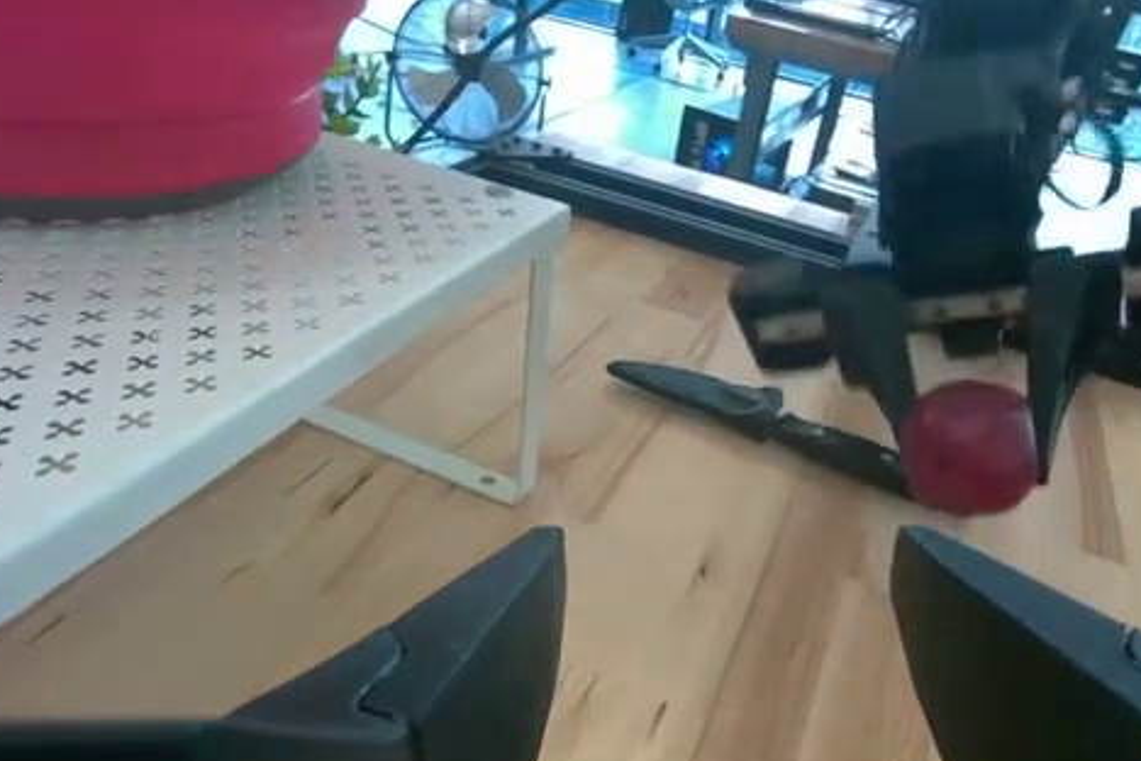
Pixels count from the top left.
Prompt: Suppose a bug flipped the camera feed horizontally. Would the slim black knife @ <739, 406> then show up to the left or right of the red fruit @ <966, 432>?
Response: Right

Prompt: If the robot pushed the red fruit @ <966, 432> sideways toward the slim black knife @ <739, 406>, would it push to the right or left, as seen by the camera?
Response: Left

